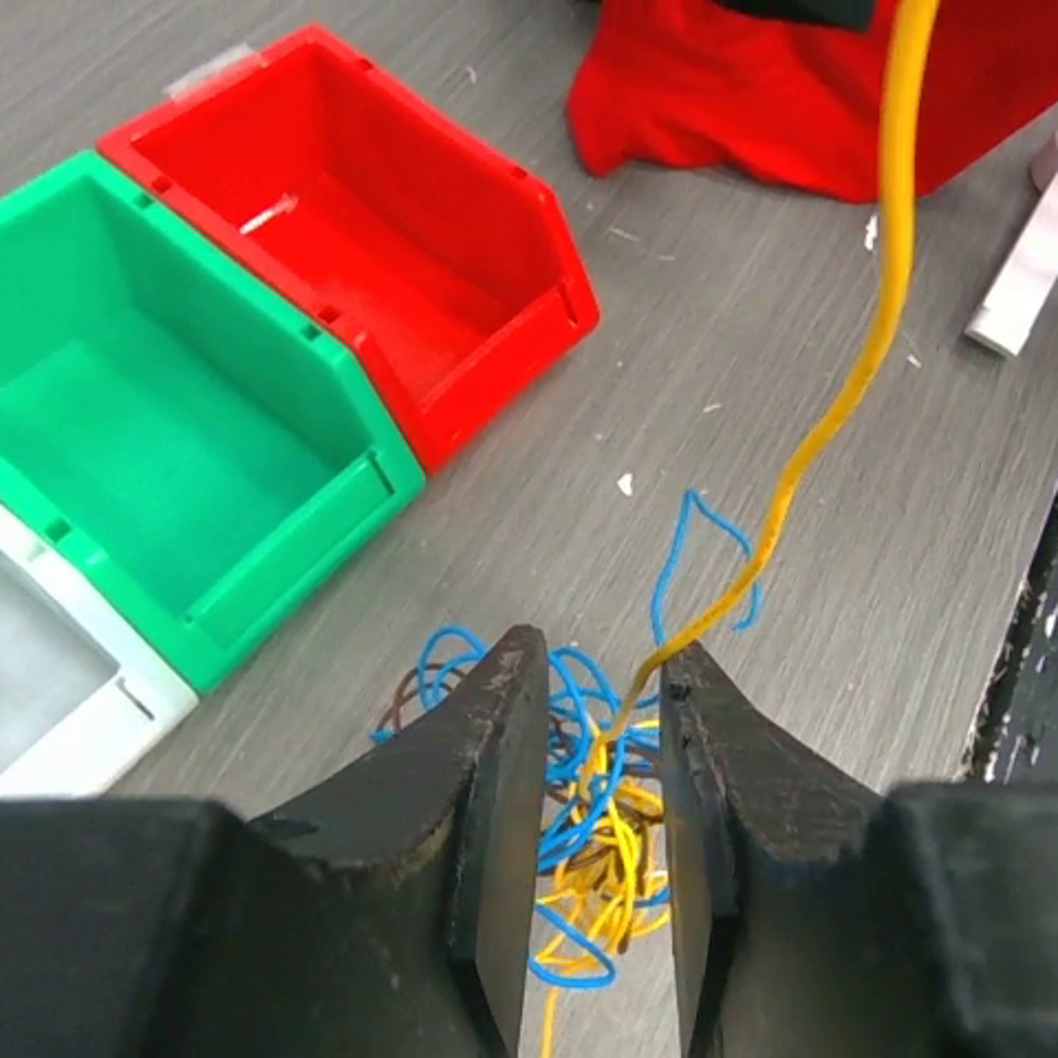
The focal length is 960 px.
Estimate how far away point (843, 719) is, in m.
0.416
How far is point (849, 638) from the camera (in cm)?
43.4
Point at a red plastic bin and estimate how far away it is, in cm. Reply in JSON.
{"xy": [371, 210], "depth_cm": 47.8}
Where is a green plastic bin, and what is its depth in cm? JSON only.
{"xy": [150, 406], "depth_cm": 41.2}
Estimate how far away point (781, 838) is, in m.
0.069
